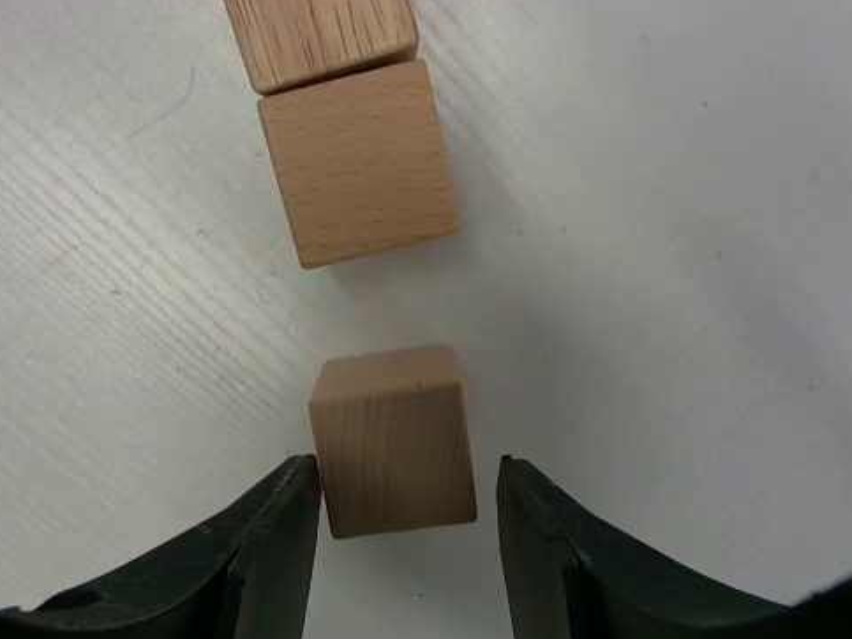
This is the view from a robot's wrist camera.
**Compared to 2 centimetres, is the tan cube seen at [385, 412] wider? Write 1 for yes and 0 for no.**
1

